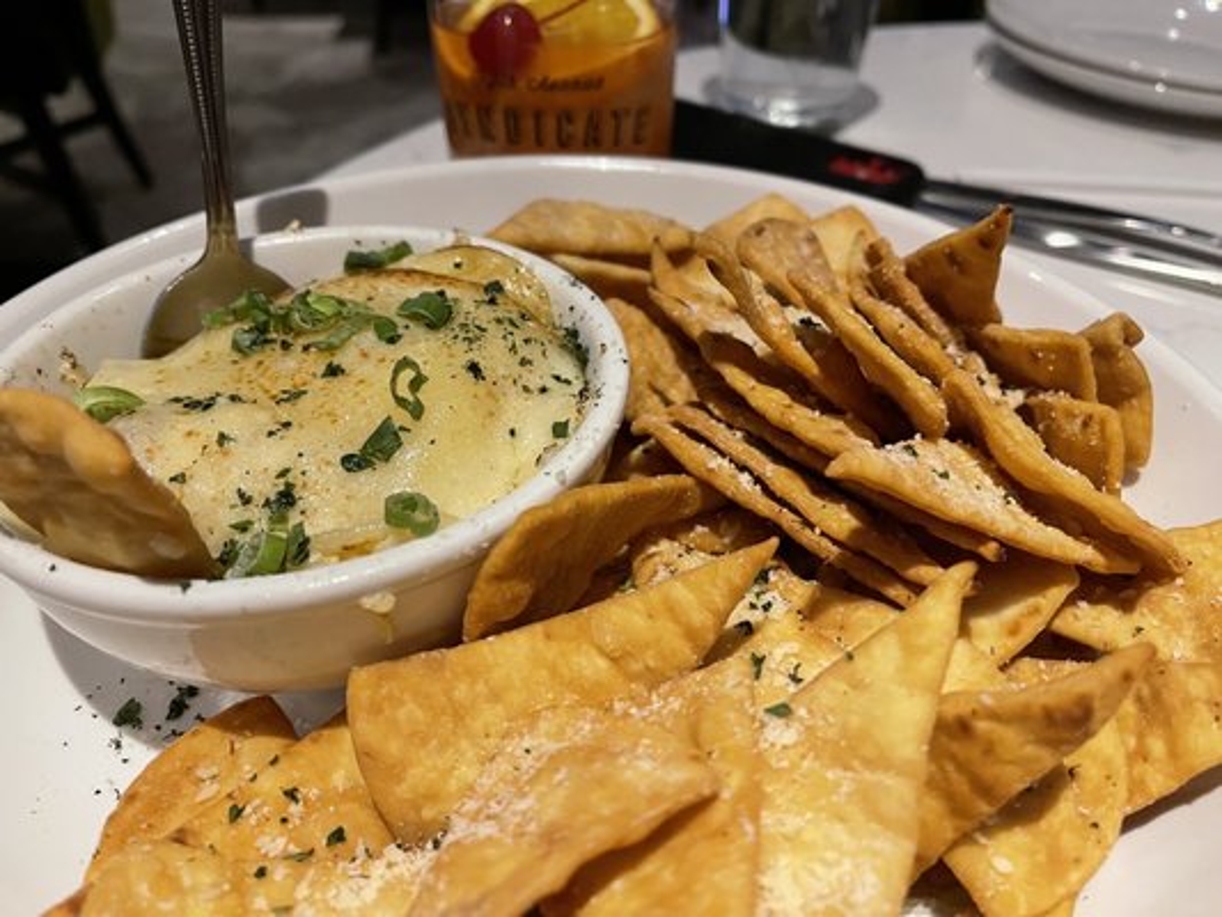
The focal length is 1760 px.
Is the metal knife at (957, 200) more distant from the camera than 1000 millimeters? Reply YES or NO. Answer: NO
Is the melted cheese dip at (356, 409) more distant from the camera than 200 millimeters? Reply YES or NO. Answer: YES
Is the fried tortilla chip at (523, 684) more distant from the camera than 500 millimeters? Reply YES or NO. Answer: NO
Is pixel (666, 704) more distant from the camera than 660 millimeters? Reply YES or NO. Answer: NO
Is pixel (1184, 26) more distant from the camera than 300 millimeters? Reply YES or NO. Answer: YES
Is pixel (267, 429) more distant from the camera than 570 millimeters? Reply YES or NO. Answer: NO
